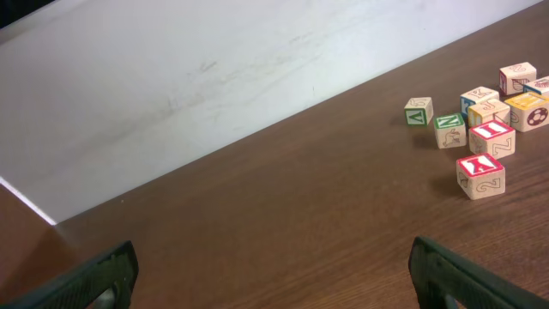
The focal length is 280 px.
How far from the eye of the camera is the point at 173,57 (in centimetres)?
54.9

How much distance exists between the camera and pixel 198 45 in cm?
54.5

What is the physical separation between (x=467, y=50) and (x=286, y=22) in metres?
0.369

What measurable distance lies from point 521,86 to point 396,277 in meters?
0.330

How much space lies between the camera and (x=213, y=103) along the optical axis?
605 millimetres

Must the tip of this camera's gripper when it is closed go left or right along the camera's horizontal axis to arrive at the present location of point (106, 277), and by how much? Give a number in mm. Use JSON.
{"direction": "left", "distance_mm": 46}

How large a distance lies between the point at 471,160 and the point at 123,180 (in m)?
0.680

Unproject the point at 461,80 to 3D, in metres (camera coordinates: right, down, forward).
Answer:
(0.319, -0.129, 0.474)

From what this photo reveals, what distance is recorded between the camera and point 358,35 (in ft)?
1.902

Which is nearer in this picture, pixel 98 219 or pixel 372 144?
pixel 372 144

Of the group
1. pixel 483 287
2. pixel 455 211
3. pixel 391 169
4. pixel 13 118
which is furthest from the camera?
pixel 13 118

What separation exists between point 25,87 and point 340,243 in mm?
649

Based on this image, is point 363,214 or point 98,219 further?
point 98,219

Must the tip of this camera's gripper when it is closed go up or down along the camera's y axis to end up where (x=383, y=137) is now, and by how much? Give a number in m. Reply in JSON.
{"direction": "up", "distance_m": 0.060}

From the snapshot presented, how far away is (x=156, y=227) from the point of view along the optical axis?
18.93 inches

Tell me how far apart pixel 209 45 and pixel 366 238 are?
0.457 meters

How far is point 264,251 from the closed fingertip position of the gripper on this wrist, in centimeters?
25.5

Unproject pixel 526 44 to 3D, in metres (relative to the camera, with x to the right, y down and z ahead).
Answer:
(0.439, -0.194, 0.483)

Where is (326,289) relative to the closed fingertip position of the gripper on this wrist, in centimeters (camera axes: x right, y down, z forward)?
(5.0, 9.5, 17.0)

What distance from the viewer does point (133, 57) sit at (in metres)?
0.540

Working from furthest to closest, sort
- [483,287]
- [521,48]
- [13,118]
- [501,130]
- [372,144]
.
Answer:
[13,118]
[521,48]
[372,144]
[501,130]
[483,287]

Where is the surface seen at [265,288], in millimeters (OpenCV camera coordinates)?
(-11, 142, 294)

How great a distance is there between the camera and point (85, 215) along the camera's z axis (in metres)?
0.658

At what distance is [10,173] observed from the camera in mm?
616

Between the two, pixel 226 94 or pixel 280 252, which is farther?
pixel 226 94

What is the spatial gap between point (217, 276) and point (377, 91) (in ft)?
1.494

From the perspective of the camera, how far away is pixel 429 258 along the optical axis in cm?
8.3
